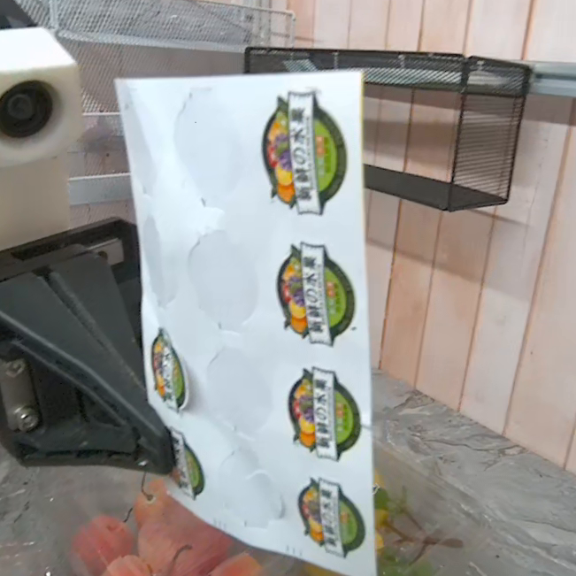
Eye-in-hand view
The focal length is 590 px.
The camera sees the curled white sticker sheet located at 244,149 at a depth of 14 cm.
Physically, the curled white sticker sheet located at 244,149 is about 12 cm in length.
